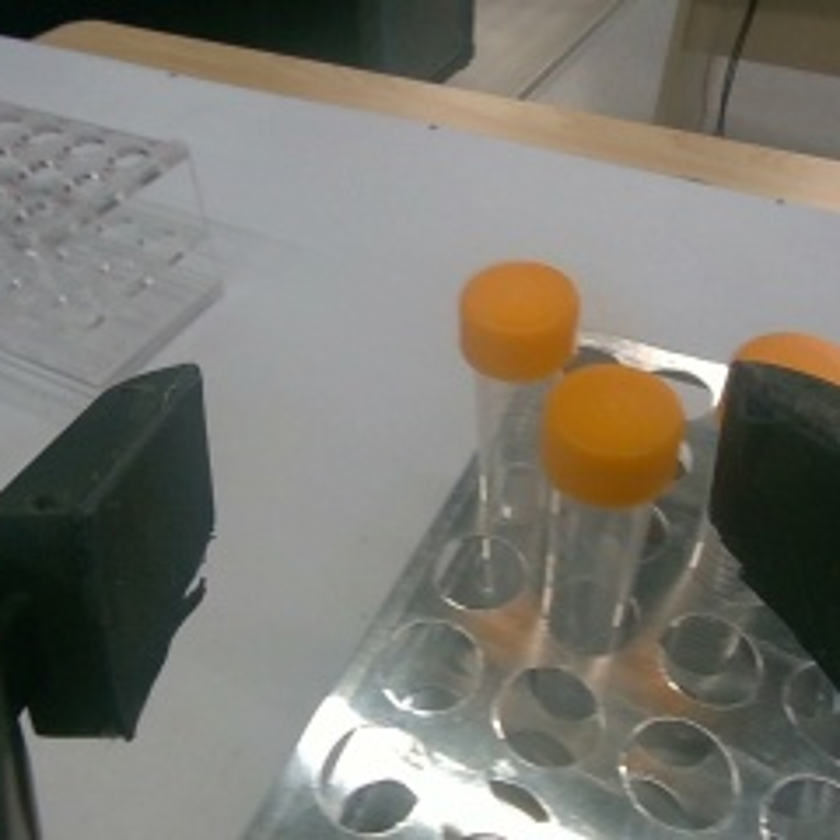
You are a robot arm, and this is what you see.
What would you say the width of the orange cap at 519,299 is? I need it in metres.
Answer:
0.019 metres
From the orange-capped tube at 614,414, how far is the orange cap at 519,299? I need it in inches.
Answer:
1.2 inches
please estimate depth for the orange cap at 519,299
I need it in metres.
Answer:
0.130 metres
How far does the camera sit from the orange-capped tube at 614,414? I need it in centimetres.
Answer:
11.2 centimetres
